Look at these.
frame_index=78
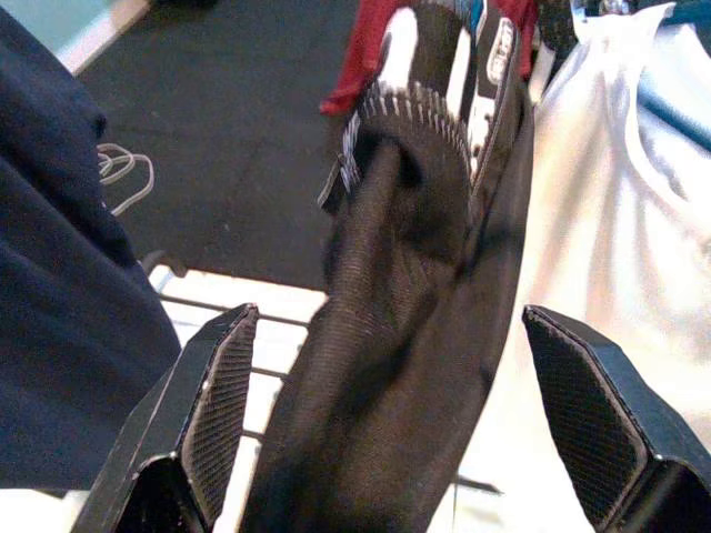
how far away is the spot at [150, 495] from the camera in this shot 2.6 inches.
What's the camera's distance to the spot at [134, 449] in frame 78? 2.7 inches.
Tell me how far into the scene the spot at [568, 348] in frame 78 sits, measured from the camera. 3.6 inches.
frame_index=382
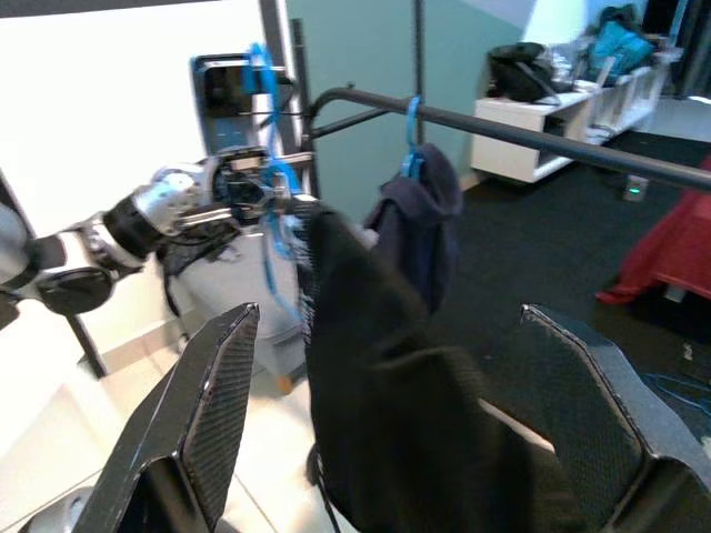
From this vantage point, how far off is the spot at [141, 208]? 15.9 inches.
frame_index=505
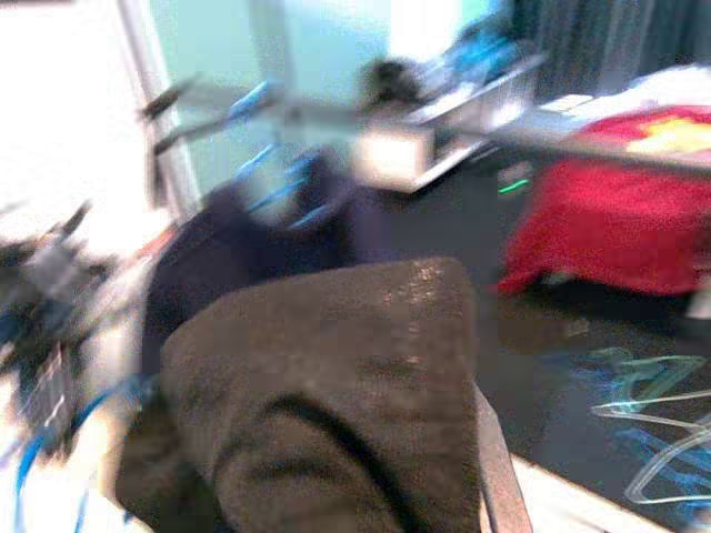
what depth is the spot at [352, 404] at 3.0 inches.
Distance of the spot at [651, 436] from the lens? 40.2 inches.
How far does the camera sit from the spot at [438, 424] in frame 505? 3.0 inches.
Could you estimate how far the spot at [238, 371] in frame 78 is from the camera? 3.6 inches.
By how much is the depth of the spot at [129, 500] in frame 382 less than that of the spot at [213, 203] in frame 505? 16.6 inches.
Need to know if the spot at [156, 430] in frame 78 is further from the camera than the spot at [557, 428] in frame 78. No.
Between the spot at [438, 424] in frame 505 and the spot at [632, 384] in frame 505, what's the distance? 51.6 inches.
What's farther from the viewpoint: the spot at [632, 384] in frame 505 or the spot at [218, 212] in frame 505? The spot at [632, 384] in frame 505.
